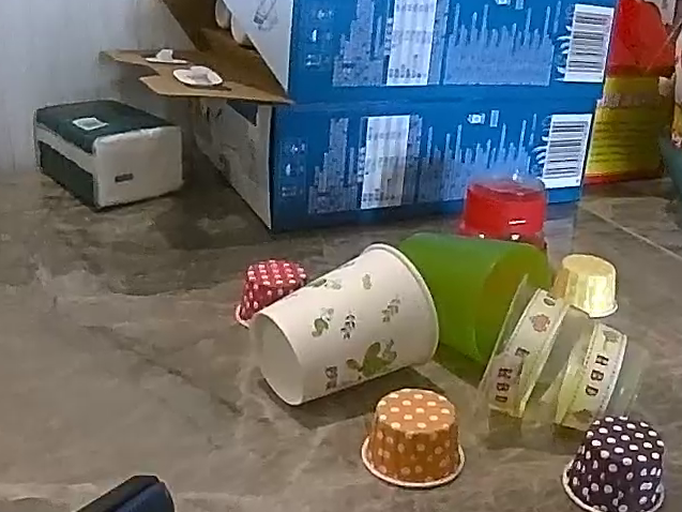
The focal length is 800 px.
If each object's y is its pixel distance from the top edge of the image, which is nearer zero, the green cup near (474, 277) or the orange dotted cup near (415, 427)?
the green cup
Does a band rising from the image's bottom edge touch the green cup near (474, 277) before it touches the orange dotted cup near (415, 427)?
no
